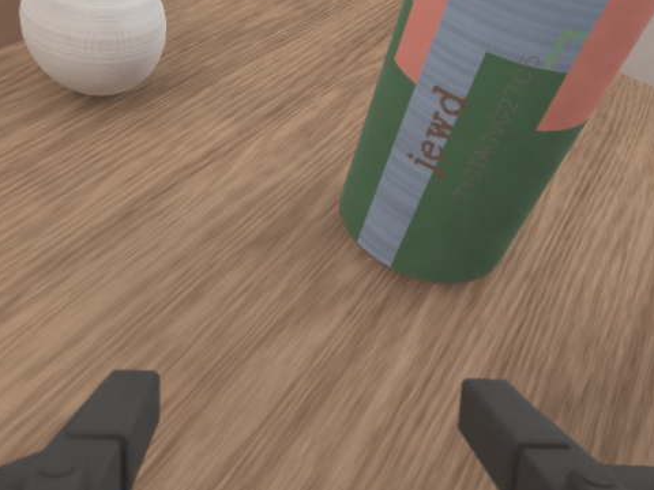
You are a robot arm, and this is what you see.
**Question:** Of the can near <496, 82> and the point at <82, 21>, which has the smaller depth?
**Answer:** the can near <496, 82>

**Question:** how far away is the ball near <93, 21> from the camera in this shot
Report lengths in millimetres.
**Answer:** 221mm

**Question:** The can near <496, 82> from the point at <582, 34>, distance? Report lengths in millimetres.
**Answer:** 22mm

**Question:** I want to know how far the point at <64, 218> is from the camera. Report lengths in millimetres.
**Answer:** 207mm

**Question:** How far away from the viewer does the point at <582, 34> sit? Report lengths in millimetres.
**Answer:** 157mm

